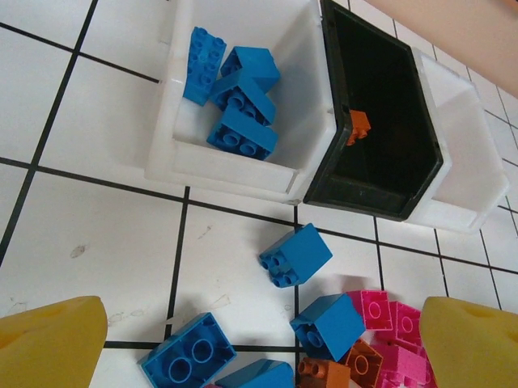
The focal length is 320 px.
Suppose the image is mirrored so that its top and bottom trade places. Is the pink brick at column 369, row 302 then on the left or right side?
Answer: right
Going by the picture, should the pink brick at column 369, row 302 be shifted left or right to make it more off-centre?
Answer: right
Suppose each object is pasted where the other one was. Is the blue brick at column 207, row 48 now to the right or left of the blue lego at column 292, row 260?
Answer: right
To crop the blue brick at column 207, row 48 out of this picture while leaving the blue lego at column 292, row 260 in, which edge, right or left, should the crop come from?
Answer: left
